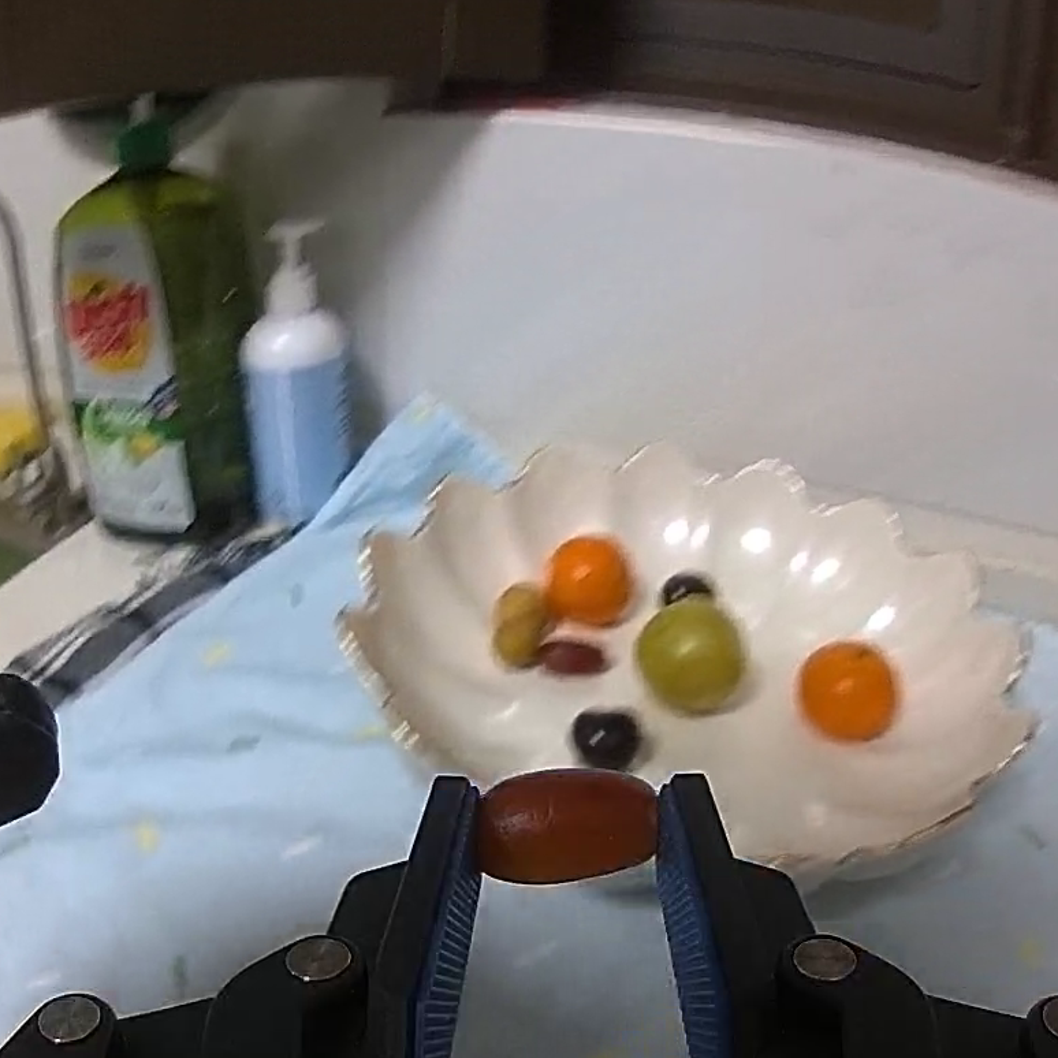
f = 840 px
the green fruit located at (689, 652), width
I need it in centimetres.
4.5 centimeters
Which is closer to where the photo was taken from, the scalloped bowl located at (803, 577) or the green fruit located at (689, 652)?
the green fruit
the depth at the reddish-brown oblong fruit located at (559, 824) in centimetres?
11.7 centimeters
